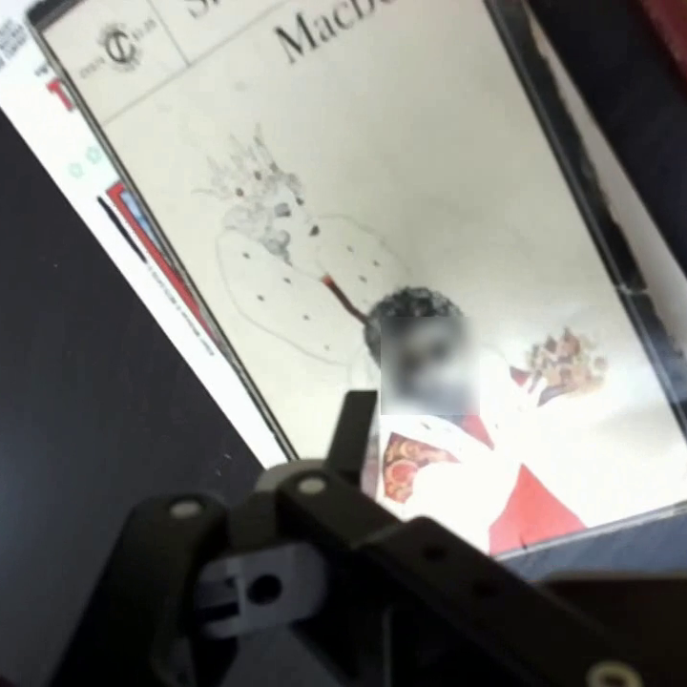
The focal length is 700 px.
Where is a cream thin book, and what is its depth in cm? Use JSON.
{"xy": [428, 161], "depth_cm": 17.6}
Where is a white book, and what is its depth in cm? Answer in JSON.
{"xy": [73, 176], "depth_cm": 20.7}
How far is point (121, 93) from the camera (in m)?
0.188
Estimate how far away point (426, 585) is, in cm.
8.5
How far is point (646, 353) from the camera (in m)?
0.182
